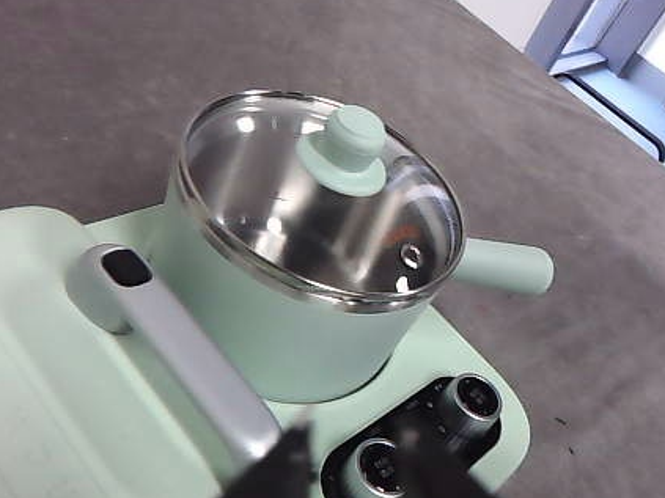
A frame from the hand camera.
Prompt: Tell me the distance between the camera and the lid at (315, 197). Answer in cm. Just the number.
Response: 35.4

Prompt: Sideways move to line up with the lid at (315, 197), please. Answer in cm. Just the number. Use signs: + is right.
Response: -2.1

